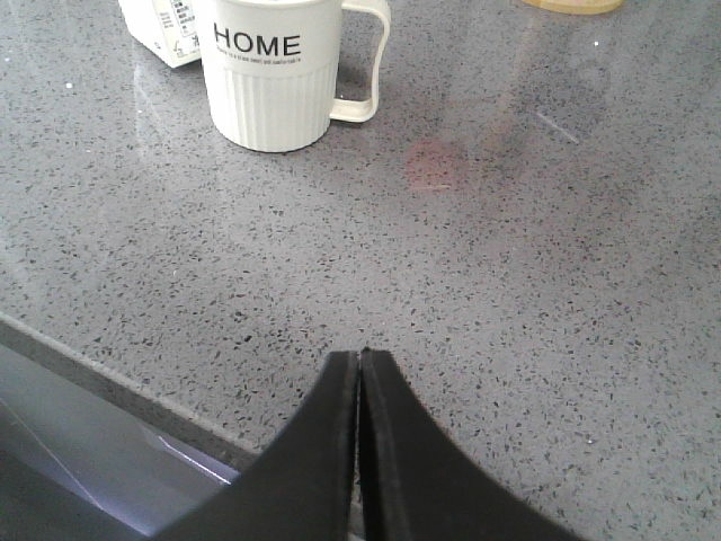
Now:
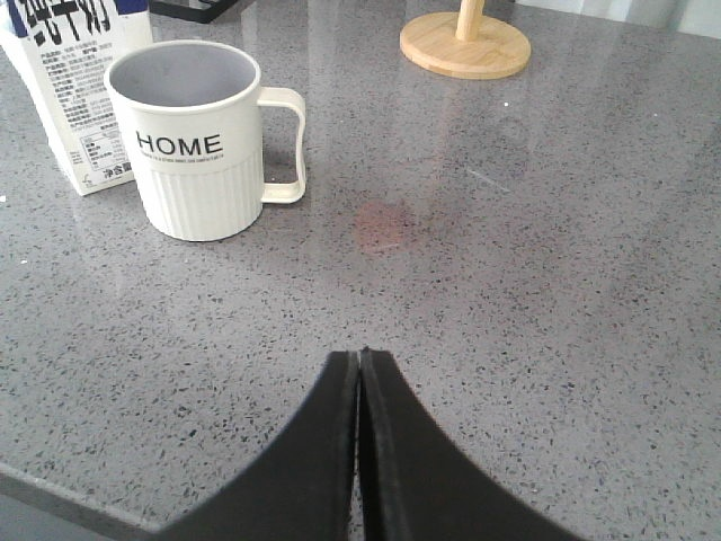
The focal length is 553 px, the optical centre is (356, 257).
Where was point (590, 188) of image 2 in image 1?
[679, 143]
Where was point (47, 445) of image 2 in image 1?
[106, 332]
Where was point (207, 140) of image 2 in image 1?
[287, 40]
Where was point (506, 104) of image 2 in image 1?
[596, 43]
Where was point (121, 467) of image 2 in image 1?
[176, 361]
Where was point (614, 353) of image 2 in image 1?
[687, 316]
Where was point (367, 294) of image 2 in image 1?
[431, 226]
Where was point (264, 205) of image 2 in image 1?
[331, 122]
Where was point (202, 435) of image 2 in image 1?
[257, 342]
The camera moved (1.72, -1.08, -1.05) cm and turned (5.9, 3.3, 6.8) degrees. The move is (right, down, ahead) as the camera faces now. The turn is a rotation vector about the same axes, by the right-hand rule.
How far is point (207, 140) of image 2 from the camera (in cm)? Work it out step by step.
In image 1: (287, 40)
Lens distortion: small
With the camera's turn undone = (287, 40) rotated by (-5.9, -3.3, -6.8) degrees = (236, 113)
Parallax in x = 236 − 207 = 29 px
Pixels from centre = 236 − 356 = -120 px
Depth = (focal length × move right − pixels from centre × move ahead) / parallax = (553 × 1.72 − (-120) × (-1.05)) / 29 = (951.16 − 126) / 29 = 825.16 / 29 = 28.5 cm
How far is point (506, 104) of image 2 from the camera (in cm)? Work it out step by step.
In image 1: (596, 43)
Lens distortion: small
With the camera's turn undone = (596, 43) rotated by (-5.9, -3.3, -6.8) degrees = (529, 87)
Parallax in x = 529 − 506 = 23 px
Pixels from centre = 529 − 356 = 173 px
Depth = (focal length × move right − pixels from centre × move ahead) / parallax = (553 × 1.72 − 173 × (-1.05)) / 23 = (951.16 − (-181.65)) / 23 = 1132.81 / 23 = 49.3 cm
